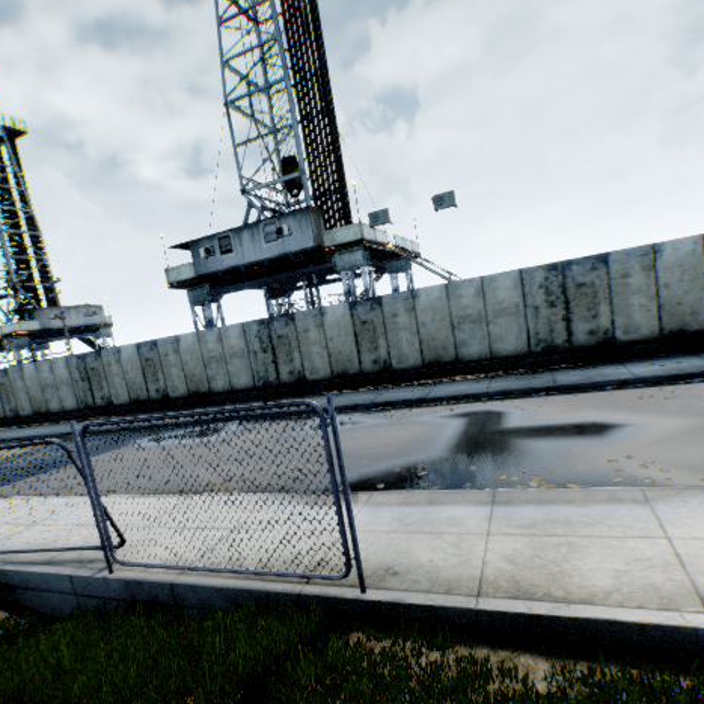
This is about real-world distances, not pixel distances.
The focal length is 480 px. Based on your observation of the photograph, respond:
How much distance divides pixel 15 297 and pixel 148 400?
31.7 m

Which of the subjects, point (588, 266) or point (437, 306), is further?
point (437, 306)

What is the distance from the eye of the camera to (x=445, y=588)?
16.2 ft

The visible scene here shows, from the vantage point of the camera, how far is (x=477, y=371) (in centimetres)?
1761

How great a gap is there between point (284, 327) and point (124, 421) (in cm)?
1419

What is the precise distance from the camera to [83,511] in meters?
9.18

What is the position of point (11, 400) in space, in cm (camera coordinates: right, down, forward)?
(-1962, 279, 2611)

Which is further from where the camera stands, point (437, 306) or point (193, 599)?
point (437, 306)

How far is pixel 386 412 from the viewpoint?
14995mm

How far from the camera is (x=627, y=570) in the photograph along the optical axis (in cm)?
485

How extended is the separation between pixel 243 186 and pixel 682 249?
69.3 ft

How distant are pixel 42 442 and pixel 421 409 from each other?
1059 cm

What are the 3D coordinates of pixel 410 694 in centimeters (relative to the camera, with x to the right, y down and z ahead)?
(47, 275, 369)

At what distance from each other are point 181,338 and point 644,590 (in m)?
20.3

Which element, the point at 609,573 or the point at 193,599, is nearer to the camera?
the point at 609,573

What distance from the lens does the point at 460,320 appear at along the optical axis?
17612 millimetres

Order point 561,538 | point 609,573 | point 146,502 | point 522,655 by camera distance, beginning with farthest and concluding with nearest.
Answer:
point 146,502 → point 561,538 → point 609,573 → point 522,655

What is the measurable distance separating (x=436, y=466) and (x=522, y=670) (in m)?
5.36

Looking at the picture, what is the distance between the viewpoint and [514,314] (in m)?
17.0

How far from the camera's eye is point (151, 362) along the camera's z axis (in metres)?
22.4

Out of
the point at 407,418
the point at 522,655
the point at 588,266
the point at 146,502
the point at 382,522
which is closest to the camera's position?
the point at 522,655

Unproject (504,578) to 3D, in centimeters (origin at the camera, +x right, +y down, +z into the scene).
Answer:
(158, 238, 499)

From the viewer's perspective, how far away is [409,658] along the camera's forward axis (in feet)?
14.0
